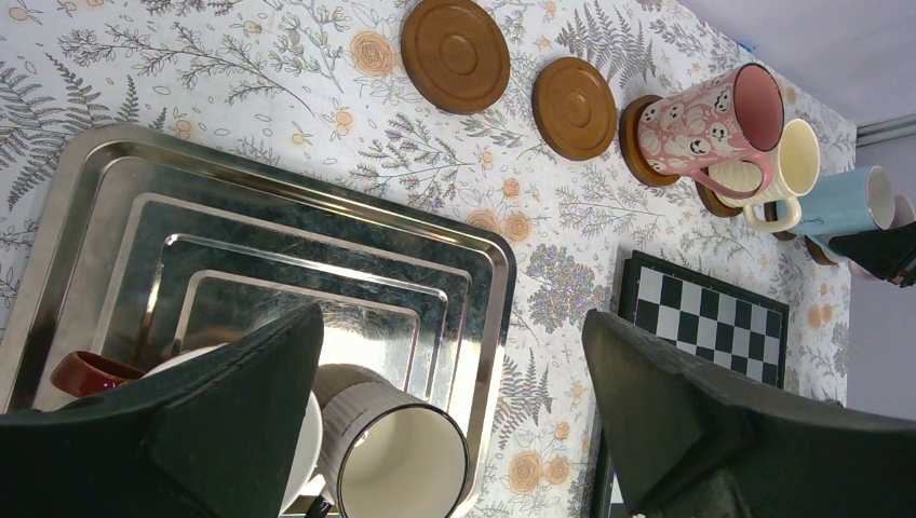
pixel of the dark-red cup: (92,372)
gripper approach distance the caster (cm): not found
